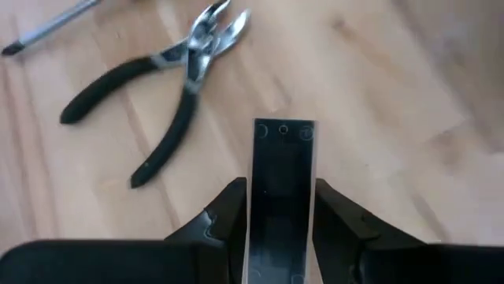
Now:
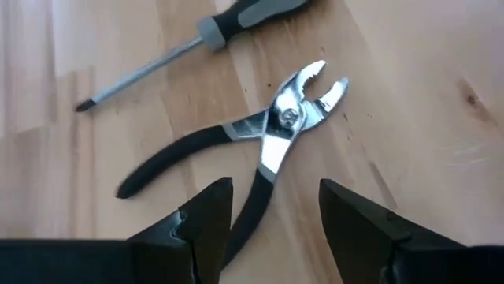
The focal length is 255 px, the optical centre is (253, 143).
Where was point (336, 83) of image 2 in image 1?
[242, 13]
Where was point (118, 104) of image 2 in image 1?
[49, 45]
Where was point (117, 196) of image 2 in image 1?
[62, 121]
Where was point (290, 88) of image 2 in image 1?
[205, 19]
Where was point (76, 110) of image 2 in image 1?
[3, 53]
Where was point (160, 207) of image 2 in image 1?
[104, 128]
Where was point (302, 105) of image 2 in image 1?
[215, 32]
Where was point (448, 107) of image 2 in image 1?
[325, 29]
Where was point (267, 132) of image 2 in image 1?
[189, 55]
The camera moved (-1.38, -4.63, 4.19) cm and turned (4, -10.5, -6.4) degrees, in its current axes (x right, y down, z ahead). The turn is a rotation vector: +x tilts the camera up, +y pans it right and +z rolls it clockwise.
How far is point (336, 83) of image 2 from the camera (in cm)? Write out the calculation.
Same point in image 1: (242, 13)
Lens distortion: small
Corrected for the turn = (242, 13) rotated by (-4, 10.5, 6.4) degrees = (302, 35)
Parallax in y = 35 - 83 = -48 px
Pixels from centre = 35 - 143 = -108 px
Depth = (focal length * move down - pixels from centre * move ahead) / parallax = (255 * (-4.63) - (-108) * 4.19) / (-48) = (-1180.65 - (-452.52)) / (-48) = -728.13 / (-48) = 15.2 cm
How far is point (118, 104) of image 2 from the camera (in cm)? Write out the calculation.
Same point in image 1: (49, 45)
Lens distortion: small
Corrected for the turn = (49, 45) rotated by (-4, 10.5, 6.4) degrees = (129, 58)
Parallax in y = 58 - 104 = -46 px
Pixels from centre = 58 - 143 = -85 px
Depth = (focal length * move down - pixels from centre * move ahead) / parallax = (255 * (-4.63) - (-85) * 4.19) / (-46) = (-1180.65 - (-356.15)) / (-46) = -824.5 / (-46) = 17.9 cm
